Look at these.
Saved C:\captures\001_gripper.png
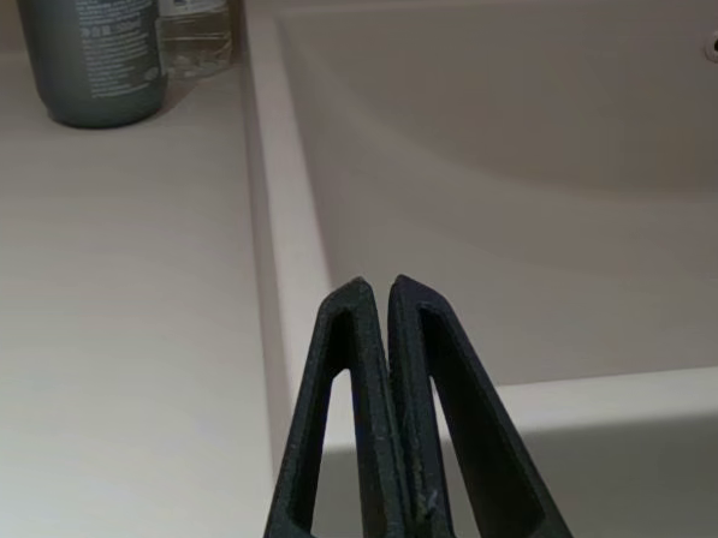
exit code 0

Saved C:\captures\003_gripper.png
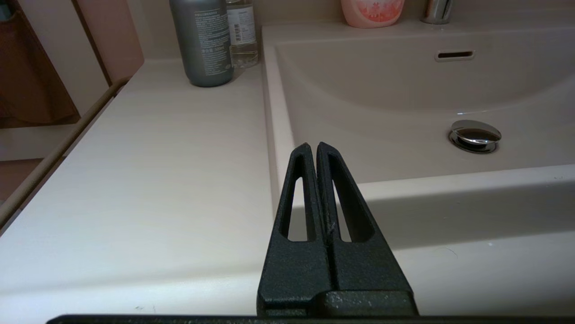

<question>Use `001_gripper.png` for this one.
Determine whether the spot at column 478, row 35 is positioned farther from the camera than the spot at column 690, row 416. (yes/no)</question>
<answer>yes</answer>
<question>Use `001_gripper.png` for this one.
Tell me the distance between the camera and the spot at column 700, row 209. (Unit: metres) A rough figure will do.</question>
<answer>0.51 m</answer>
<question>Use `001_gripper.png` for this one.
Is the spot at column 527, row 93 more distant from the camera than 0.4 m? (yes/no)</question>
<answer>yes</answer>
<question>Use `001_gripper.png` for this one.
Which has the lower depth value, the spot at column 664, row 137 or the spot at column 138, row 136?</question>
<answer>the spot at column 138, row 136</answer>
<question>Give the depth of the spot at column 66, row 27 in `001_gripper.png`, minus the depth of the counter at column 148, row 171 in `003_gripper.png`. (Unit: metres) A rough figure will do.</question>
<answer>0.11 m</answer>
